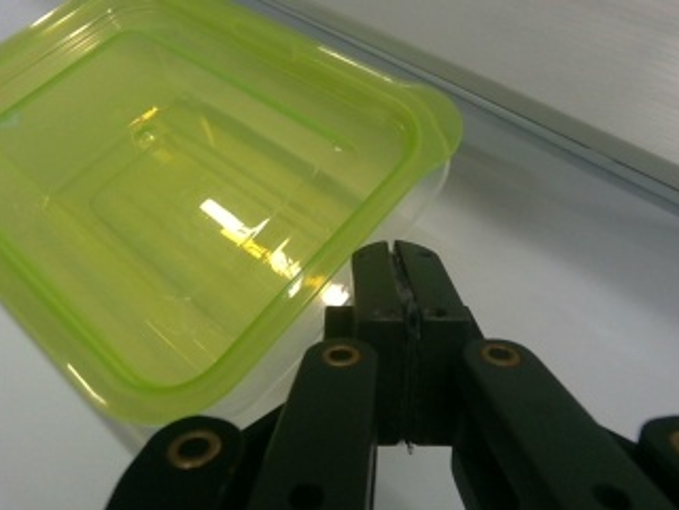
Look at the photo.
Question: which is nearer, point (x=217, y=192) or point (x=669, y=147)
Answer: Point (x=669, y=147)

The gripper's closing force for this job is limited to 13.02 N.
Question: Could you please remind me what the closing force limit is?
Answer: It is 13.02 N.

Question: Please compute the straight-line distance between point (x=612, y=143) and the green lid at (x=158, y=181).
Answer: Roughly 17.2 centimeters

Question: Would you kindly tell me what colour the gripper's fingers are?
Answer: The gripper's fingers are black.

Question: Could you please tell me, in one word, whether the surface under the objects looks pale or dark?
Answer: Pale

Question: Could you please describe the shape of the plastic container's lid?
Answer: The lid is roughly rectangular with rounded corners.

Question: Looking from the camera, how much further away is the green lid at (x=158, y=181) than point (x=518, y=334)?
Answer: Roughly 4.7 centimeters

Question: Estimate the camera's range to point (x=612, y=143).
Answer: Roughly 15.7 centimeters

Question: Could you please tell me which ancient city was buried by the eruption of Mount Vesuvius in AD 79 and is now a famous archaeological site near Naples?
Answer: The Roman city of Pompeii was buried by that eruption.

